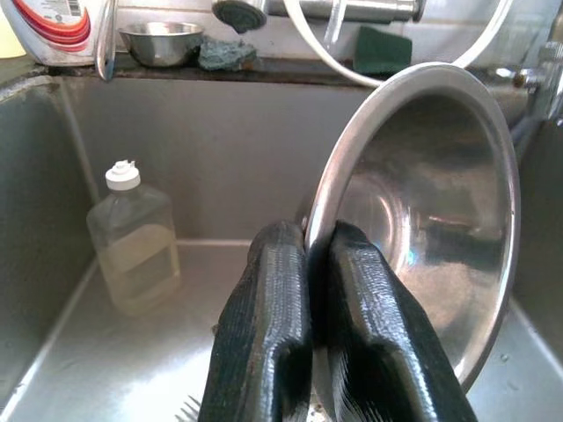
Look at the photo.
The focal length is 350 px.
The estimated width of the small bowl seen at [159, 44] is 2.8 inches.
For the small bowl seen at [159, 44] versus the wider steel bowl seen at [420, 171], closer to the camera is the wider steel bowl.
